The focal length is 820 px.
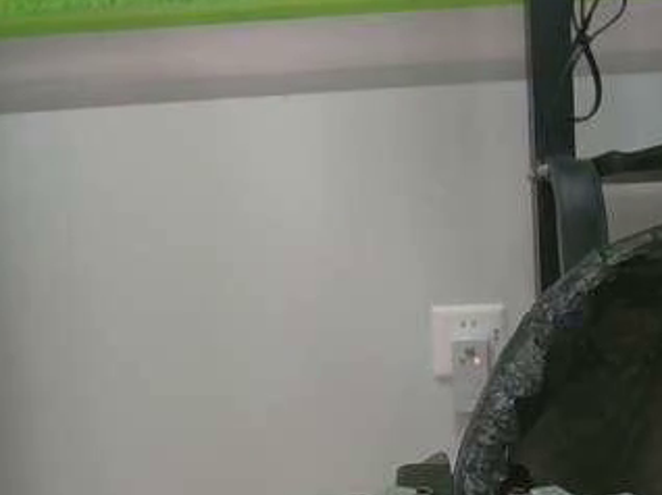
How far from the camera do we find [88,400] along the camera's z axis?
101.0cm

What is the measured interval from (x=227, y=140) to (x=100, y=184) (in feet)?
0.521

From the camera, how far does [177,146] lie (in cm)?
98.1

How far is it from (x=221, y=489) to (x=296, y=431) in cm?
11.7

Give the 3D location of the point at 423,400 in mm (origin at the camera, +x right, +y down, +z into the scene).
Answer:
(109, 181, 956)

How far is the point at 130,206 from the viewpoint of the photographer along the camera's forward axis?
992 mm

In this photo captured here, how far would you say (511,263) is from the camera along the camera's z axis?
937 millimetres

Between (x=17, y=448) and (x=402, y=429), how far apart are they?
18.40 inches

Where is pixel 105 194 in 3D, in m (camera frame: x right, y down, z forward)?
(-0.262, -0.061, 0.995)

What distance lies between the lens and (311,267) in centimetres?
96.7

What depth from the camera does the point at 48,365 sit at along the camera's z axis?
101.4 cm

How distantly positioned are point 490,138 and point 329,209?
0.202 metres

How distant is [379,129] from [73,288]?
1.335 ft

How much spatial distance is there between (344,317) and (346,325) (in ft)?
0.033

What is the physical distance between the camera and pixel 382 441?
0.965 meters

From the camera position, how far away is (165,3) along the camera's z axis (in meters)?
0.975

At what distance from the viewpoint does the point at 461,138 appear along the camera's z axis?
939 millimetres

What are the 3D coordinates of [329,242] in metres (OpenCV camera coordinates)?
(-0.001, -0.005, 0.963)

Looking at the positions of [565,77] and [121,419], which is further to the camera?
[121,419]

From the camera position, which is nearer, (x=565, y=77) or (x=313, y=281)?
(x=565, y=77)
